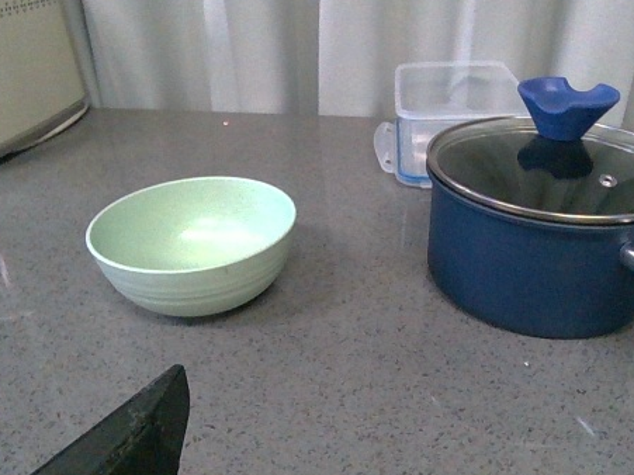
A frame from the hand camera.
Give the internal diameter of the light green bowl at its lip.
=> ~12.1 cm
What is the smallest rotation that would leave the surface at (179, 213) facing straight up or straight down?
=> ~76 deg
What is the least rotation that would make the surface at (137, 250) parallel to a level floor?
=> ~62 deg
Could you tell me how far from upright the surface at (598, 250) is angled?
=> ~4 deg
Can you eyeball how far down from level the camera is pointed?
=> ~29 deg
